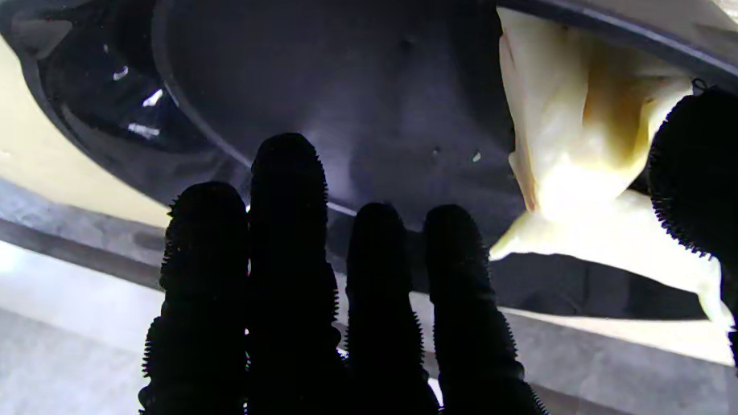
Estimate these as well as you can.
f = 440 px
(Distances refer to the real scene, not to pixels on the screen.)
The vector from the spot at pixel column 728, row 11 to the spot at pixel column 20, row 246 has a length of 625 mm.
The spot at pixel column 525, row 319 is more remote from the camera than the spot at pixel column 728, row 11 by 385 mm.
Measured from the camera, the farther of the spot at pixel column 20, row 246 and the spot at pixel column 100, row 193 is the spot at pixel column 20, row 246.
